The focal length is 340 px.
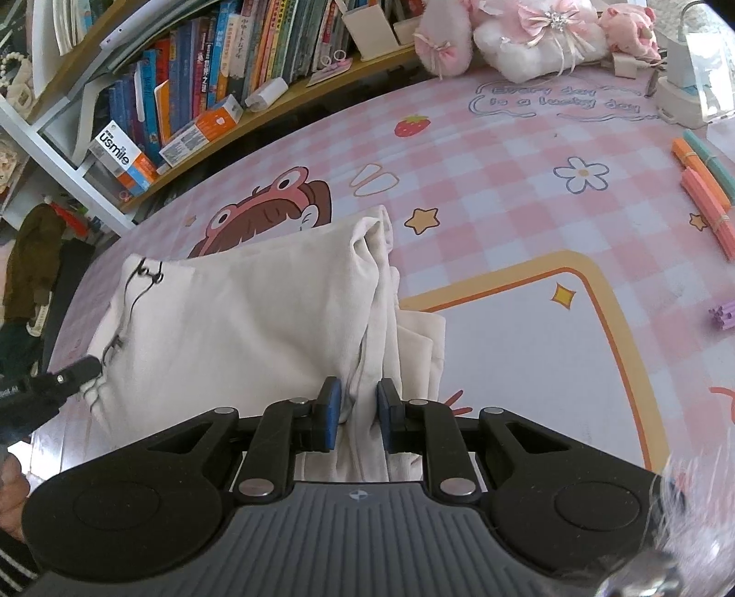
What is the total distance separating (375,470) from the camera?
12.3 cm

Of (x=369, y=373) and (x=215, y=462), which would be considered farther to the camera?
(x=369, y=373)

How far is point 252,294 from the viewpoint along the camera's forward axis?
188 mm

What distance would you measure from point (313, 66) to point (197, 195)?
0.850ft

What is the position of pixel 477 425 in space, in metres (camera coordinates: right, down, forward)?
(0.033, 0.032, 0.085)

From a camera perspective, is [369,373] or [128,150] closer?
[369,373]

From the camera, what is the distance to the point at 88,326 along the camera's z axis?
439 mm

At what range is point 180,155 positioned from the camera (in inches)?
18.49

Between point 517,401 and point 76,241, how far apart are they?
0.897 metres

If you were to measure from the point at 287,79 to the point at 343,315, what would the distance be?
45.1 cm

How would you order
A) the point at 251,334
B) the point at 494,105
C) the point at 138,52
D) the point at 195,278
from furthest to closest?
the point at 138,52 > the point at 494,105 > the point at 195,278 > the point at 251,334

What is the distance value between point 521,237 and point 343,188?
6.46 inches

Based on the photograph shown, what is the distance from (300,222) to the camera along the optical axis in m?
0.296

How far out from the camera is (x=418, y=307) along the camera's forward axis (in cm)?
20.0

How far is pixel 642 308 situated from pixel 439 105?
280mm

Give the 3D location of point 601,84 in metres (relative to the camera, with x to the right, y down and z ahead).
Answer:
(0.254, -0.229, 0.231)

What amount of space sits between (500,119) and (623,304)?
8.08 inches

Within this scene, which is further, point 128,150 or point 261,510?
point 128,150

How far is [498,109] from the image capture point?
0.268 meters

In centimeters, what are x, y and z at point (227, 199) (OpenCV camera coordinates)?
(-16.0, -13.3, 39.6)

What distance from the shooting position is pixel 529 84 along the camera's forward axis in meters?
0.272

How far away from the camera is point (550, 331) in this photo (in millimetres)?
157

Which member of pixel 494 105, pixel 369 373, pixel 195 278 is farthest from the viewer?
pixel 494 105
